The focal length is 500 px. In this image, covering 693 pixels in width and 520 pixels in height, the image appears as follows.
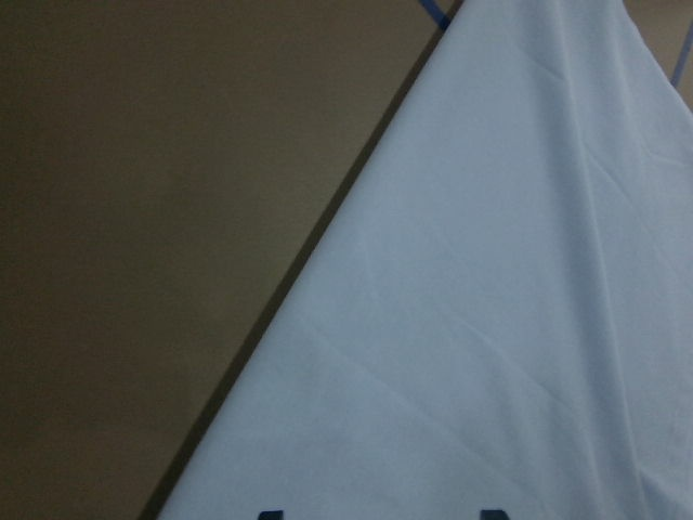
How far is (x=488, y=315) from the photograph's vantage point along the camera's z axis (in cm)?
29.4

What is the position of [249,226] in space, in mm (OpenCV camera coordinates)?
(-43, -16, 221)

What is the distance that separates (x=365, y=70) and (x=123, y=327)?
172 mm

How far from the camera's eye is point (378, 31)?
27.0 centimetres

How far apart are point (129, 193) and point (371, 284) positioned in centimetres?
11.8

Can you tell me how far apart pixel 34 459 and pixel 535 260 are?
0.922 feet

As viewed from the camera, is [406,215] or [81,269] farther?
[406,215]

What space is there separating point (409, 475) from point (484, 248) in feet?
0.435

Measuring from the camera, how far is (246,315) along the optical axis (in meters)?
0.216

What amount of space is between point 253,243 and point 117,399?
0.082m

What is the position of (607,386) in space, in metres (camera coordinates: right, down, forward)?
(0.182, 0.086, 0.351)

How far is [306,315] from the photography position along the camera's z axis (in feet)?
0.756

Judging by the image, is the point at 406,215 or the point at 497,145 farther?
the point at 497,145

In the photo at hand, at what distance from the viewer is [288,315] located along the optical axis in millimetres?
226

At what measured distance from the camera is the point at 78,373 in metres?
0.181

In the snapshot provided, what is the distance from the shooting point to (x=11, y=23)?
0.588 ft

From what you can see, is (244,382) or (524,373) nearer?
(244,382)

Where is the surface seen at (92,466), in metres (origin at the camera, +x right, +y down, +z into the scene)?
(-0.091, 0.073, 0.180)

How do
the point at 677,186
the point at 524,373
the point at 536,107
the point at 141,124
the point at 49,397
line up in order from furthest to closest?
1. the point at 677,186
2. the point at 536,107
3. the point at 524,373
4. the point at 141,124
5. the point at 49,397

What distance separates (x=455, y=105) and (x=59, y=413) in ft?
0.809

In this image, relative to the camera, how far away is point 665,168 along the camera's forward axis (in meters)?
0.430

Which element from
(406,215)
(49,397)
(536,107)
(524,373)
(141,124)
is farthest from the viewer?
(536,107)

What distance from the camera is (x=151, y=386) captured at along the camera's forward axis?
19.3 cm
